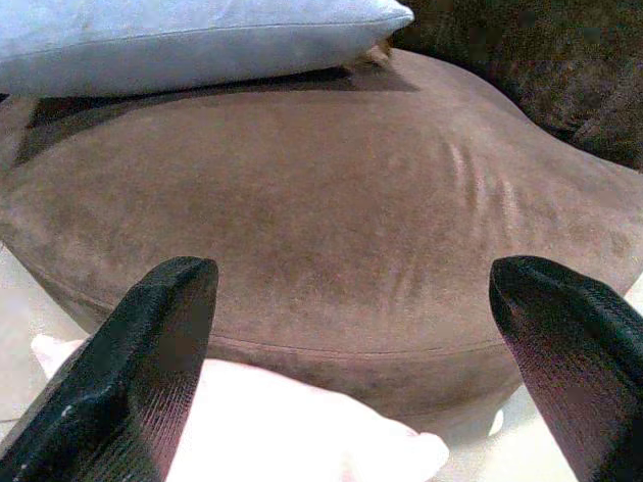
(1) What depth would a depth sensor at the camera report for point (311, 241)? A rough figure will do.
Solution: Around 32 cm.
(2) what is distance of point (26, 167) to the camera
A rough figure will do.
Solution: I'd say 39 cm.
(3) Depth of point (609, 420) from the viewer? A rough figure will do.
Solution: I'd say 7 cm.
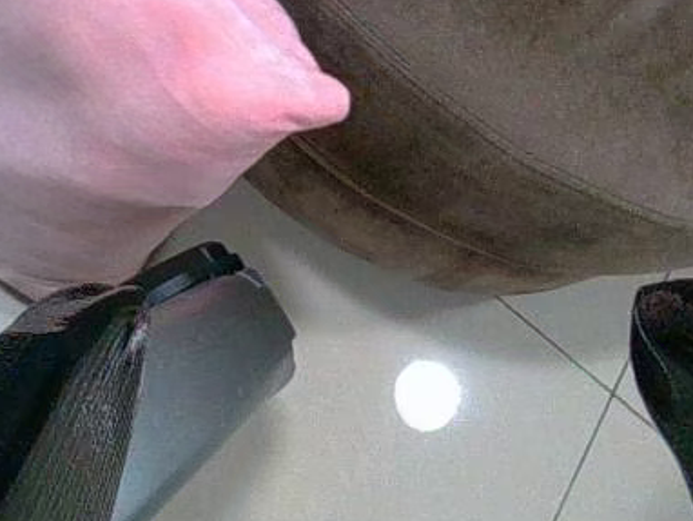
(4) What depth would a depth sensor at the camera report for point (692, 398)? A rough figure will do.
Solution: Around 9 cm.
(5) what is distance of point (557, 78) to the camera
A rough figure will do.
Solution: I'd say 36 cm.
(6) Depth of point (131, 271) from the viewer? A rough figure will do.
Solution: I'd say 54 cm.
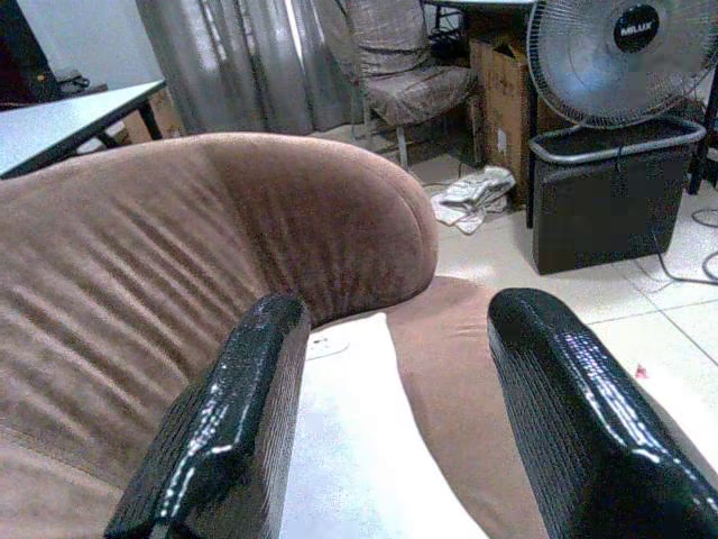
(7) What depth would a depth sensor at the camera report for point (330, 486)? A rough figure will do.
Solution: Around 37 cm.
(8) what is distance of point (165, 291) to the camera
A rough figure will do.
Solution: I'd say 60 cm.
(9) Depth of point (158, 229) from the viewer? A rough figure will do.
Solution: I'd say 62 cm.
